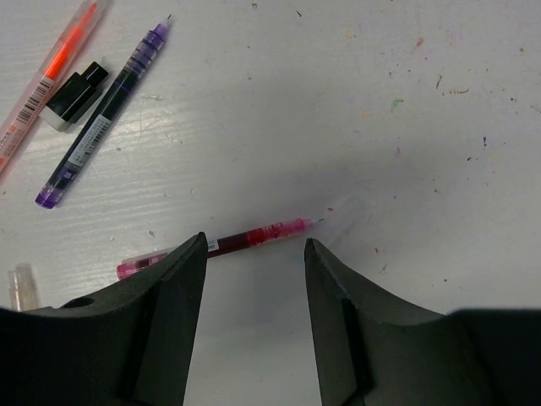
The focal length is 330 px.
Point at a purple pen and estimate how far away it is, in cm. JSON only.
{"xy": [149, 46], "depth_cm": 17.6}
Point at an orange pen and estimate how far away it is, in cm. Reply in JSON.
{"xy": [40, 89], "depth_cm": 17.0}
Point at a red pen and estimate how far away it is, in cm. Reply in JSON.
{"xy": [256, 237], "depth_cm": 19.8}
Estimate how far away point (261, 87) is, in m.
0.192
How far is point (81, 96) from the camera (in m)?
0.169
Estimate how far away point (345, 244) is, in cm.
21.3
